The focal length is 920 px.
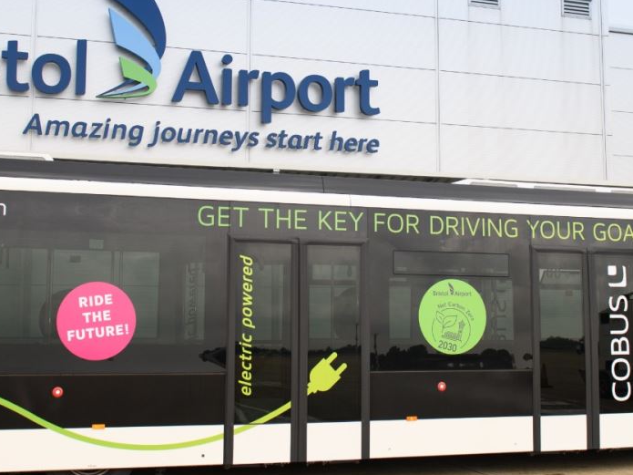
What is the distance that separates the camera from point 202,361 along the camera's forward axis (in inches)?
353

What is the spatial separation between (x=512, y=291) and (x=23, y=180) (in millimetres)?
5214

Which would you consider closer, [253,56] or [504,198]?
[504,198]

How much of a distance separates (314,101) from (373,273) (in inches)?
421

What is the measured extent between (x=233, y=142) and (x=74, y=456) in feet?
37.2

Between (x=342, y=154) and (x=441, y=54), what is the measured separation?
3.35m

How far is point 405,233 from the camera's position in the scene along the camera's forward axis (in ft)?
32.0

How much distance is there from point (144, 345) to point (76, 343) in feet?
2.03

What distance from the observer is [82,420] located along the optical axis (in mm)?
8620

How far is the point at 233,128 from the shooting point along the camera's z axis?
63.1 ft

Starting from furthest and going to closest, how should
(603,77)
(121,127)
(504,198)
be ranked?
(603,77), (121,127), (504,198)

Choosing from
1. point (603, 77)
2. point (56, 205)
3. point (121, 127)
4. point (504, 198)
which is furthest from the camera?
point (603, 77)

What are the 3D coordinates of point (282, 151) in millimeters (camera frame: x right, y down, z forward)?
(-715, -1835, 19654)

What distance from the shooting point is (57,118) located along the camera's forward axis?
18.2 meters

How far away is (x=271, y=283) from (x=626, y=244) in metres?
4.22

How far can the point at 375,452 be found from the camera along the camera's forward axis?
9.43 meters

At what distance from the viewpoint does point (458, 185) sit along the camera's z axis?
1034cm

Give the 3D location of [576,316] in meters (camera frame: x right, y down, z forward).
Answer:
(2.90, 0.88, 10.28)

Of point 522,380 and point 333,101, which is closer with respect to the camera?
point 522,380

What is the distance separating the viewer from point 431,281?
9.80m

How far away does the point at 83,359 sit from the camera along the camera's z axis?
28.4ft

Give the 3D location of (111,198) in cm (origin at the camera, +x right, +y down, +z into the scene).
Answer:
(-197, -38, 891)
